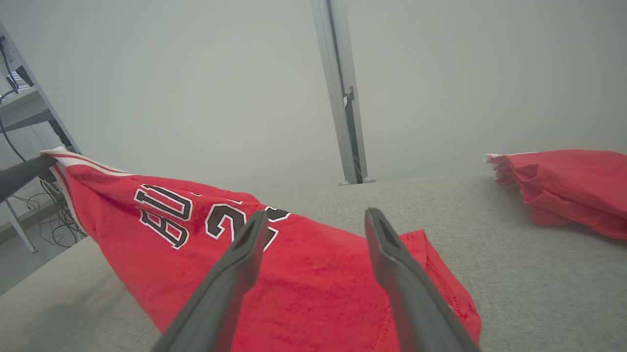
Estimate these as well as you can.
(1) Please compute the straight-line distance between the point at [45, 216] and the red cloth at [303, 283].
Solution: ~2.975 m
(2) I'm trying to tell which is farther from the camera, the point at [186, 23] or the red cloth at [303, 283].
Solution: the point at [186, 23]
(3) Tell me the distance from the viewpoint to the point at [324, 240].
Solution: ~0.229 m
